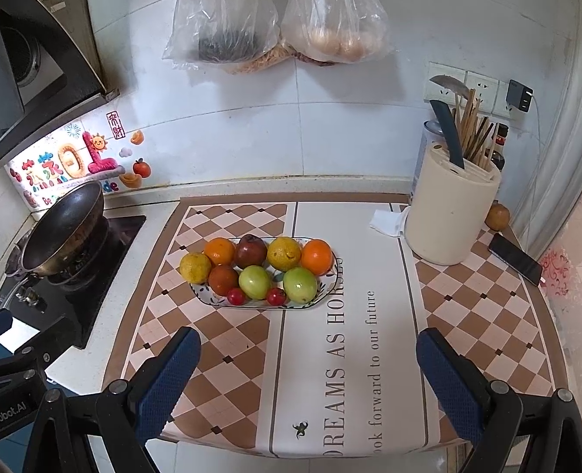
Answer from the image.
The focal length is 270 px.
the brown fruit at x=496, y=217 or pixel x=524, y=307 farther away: the brown fruit at x=496, y=217
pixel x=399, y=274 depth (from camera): 47.7 cm
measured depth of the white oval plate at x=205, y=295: 46.7 cm
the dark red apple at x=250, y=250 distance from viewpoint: 47.0 cm
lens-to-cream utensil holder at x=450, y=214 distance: 39.8 cm
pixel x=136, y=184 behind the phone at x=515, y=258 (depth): 24.6 cm
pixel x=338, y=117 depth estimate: 53.0 cm
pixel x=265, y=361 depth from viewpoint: 38.8 cm
